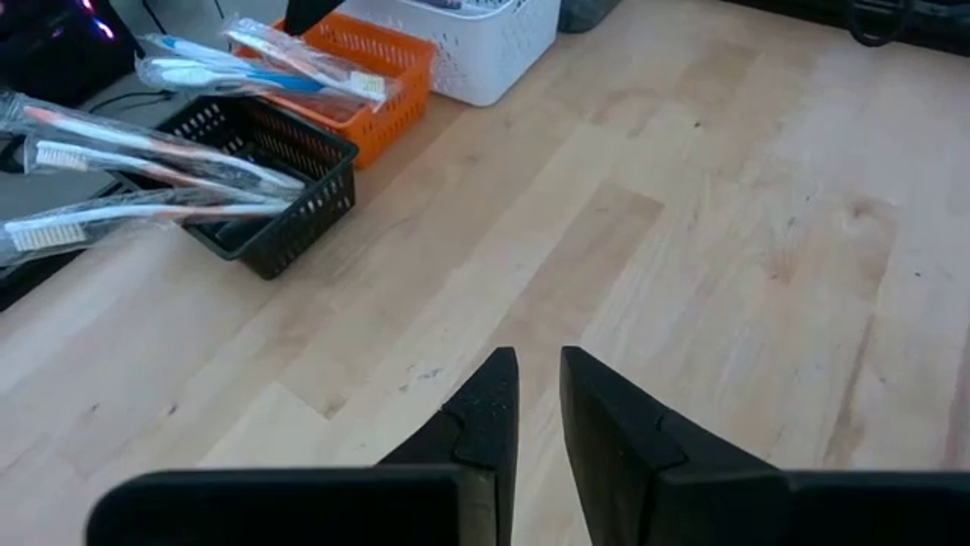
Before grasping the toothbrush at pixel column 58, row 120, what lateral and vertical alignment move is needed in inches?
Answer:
12.0 inches left / 1.7 inches up.
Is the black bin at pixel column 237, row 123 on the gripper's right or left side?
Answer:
Left.
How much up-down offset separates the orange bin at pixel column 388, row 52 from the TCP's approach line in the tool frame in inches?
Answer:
3.7 inches up.
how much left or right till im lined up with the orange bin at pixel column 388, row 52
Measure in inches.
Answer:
3.8 inches left.
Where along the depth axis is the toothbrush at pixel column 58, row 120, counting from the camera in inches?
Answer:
Around 13.0 inches.
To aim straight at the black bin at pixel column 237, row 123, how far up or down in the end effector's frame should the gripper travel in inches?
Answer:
1.5 inches up.
